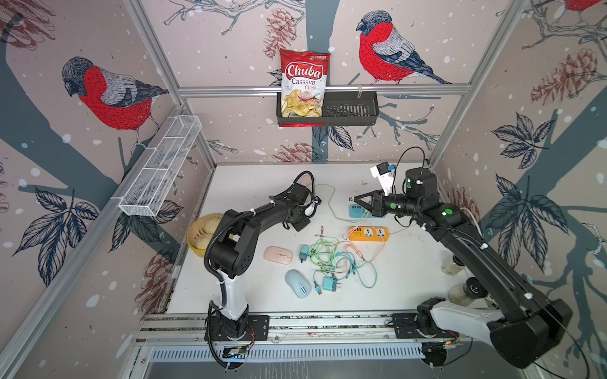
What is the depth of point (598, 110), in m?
0.534
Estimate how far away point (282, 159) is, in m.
1.261
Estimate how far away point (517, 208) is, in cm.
74.7
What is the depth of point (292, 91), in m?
0.871
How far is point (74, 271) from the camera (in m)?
0.513
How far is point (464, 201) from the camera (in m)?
1.023
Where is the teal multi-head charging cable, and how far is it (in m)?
(333, 271), 0.855 m
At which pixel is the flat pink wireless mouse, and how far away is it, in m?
(273, 254), 0.897 m
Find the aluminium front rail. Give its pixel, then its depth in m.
(280, 335), 0.736 m
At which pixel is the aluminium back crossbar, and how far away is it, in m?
(326, 88), 0.888 m
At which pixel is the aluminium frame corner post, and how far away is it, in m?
(144, 26), 0.756 m
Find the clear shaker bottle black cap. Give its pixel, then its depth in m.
(453, 266), 0.812 m
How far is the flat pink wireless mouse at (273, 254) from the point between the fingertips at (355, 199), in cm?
40.8
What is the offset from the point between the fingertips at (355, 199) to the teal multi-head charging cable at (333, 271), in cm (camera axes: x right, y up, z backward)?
-5.3, -27.8, -14.5
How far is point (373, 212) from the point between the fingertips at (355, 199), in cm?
9.1
